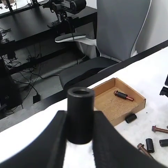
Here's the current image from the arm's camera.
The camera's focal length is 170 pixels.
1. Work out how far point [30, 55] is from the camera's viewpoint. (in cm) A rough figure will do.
231 centimeters
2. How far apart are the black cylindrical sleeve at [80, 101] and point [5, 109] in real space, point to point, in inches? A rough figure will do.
70 inches
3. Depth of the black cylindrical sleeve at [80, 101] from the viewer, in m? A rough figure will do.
0.11 meters
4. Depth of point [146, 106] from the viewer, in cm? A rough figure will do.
59 centimeters
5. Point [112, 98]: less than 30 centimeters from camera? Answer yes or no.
no
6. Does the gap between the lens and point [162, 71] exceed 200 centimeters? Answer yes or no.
no
